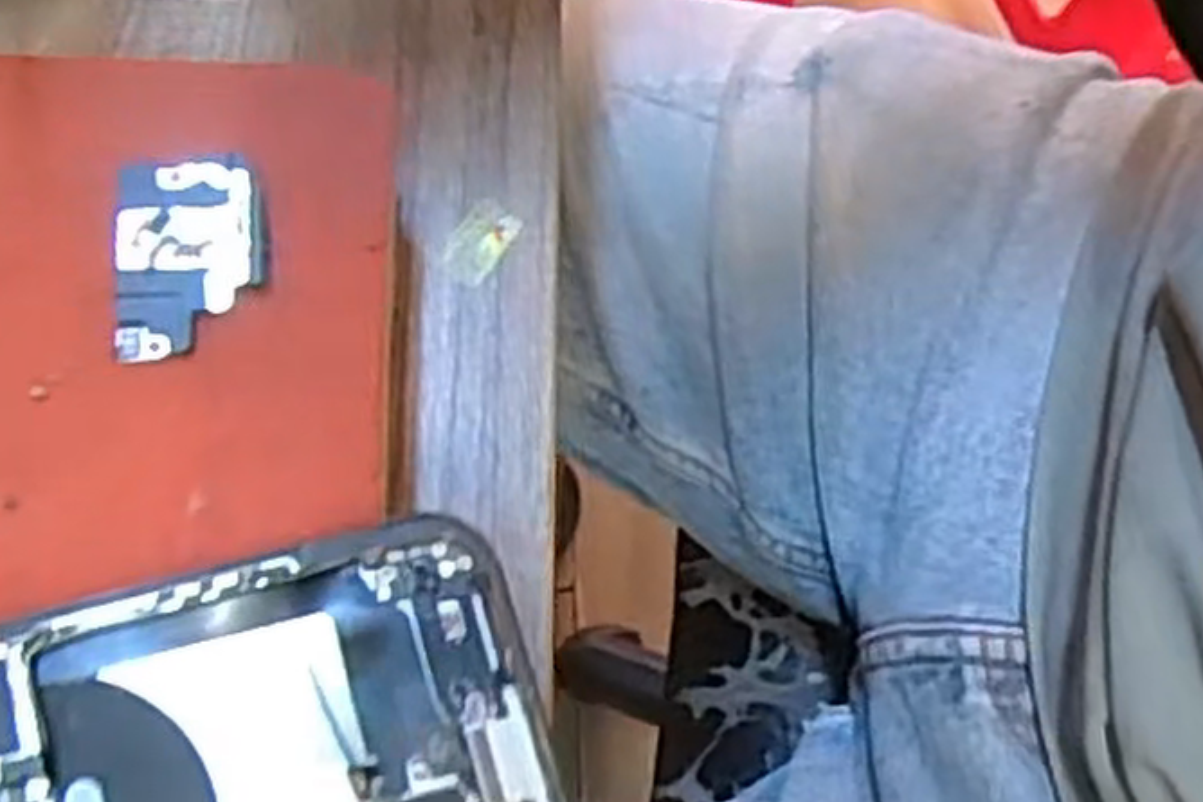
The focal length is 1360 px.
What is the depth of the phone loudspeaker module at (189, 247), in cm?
20.0
